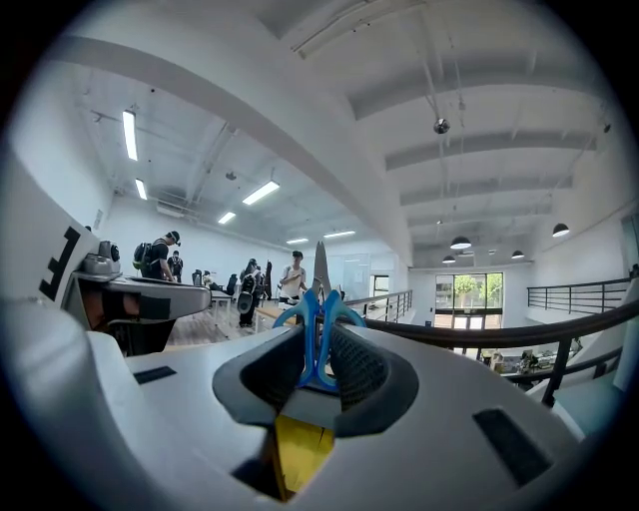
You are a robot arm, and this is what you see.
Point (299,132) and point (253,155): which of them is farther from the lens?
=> That's point (253,155).
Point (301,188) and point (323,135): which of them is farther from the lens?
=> That's point (301,188).
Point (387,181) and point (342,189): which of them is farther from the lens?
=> That's point (387,181).
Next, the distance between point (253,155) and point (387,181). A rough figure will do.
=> Close to 306 centimetres.
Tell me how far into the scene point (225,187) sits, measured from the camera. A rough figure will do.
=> It's about 384 centimetres away.
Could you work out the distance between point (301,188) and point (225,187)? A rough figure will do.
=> Estimated: 227 centimetres.
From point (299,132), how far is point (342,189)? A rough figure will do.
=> About 72 centimetres, straight-line.
